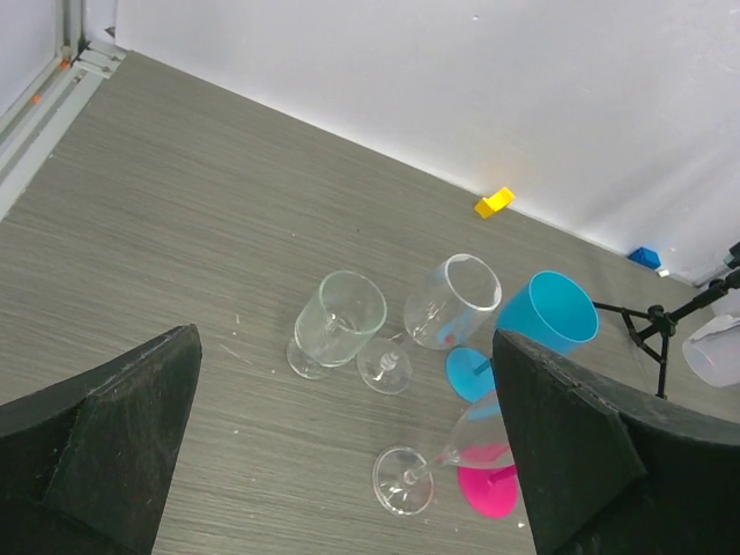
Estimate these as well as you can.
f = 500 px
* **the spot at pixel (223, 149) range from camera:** 64.9 centimetres
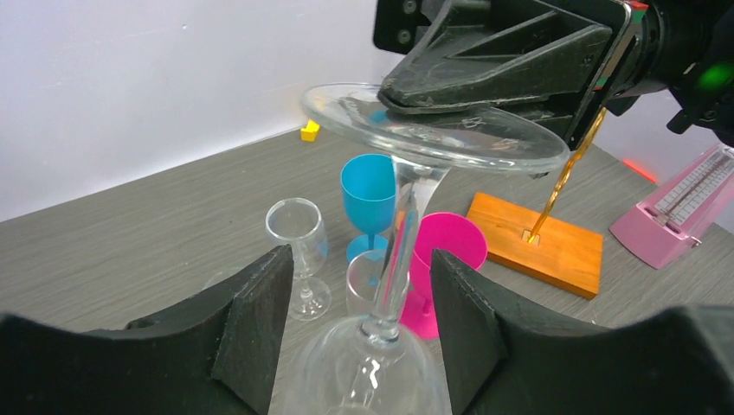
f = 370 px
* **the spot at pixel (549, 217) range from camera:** 62.1 centimetres
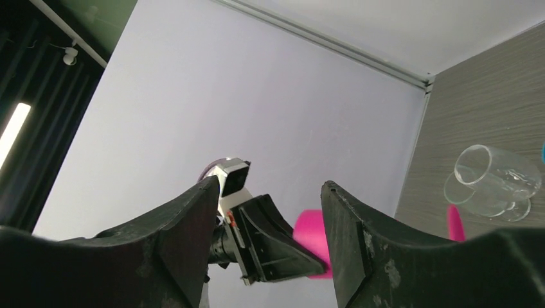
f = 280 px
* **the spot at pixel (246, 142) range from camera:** 82.8 centimetres
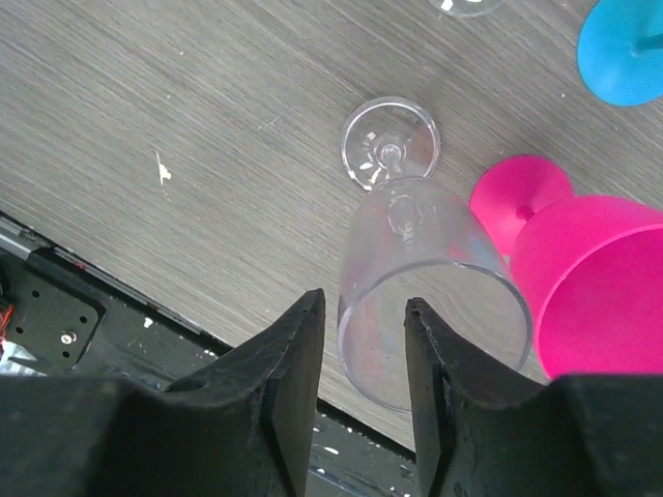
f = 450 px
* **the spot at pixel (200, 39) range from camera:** 29.9 centimetres
